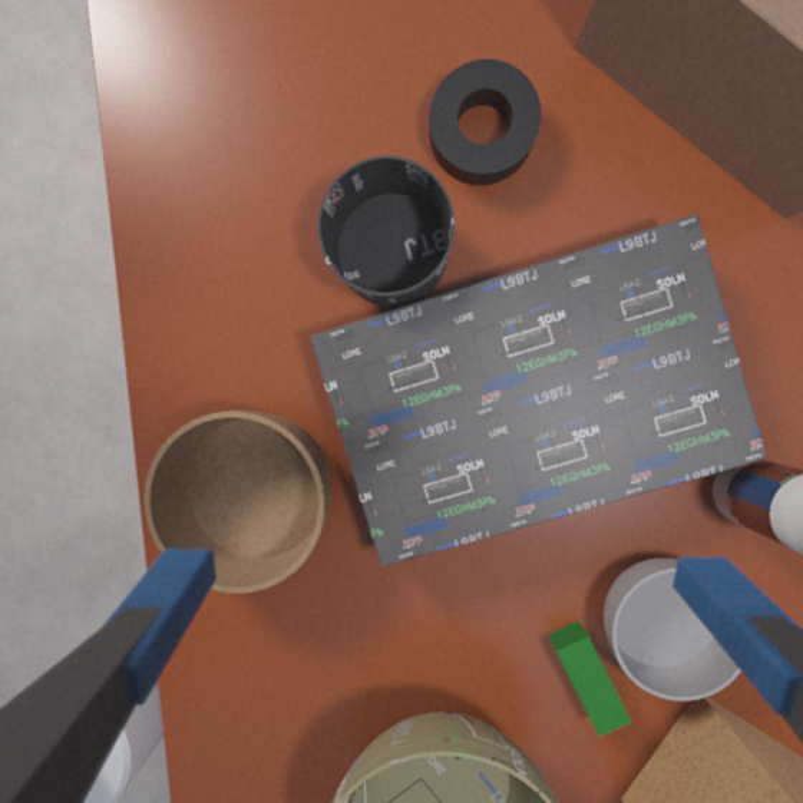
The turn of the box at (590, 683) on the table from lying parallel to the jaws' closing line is 62°.
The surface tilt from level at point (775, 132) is 90°.
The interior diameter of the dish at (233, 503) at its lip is 9.8 cm.
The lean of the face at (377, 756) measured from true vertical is 6°.
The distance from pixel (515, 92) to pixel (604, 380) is 17.5 cm.
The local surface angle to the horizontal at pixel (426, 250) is 0°.
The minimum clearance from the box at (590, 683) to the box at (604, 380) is 8.0 cm.
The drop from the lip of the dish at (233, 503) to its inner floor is 3.8 cm.
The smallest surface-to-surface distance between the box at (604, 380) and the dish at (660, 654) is 4.9 cm.
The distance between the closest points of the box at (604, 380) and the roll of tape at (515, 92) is 6.1 cm.
